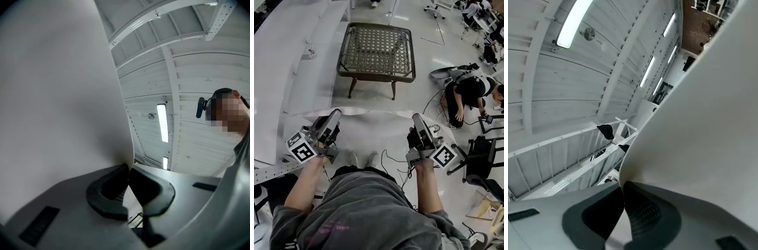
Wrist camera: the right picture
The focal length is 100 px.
What distance separates the point at [585, 76] from the camera? Answer: Approximately 1.65 metres
Say the depth of the point at [543, 97]. Answer: Approximately 1.15 metres
What is the distance between the point at [543, 97] and the point at [585, 48], measured point to point? Answer: Approximately 1.04 metres
The point at [600, 98] closer than the point at [585, 48]? Answer: Nope
